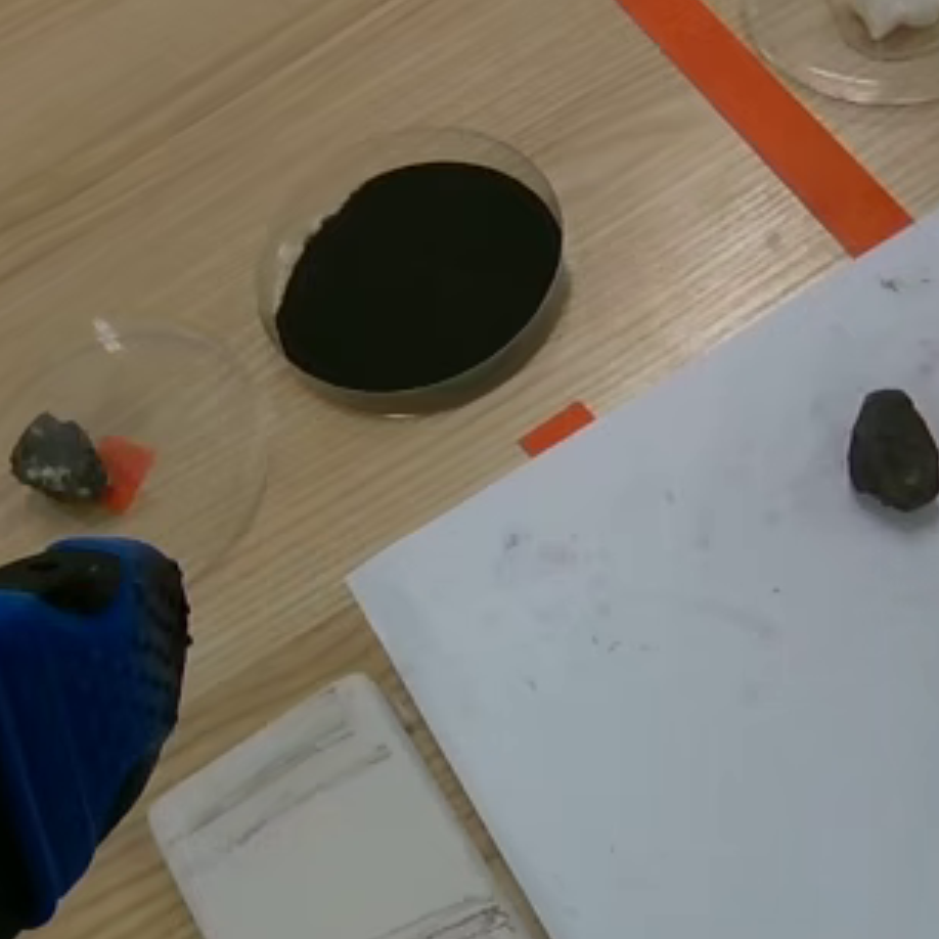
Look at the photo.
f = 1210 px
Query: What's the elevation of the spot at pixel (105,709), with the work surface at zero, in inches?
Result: 7.3 inches
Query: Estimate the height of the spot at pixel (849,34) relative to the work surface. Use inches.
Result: 0.0 inches
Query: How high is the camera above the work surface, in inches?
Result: 10.8 inches
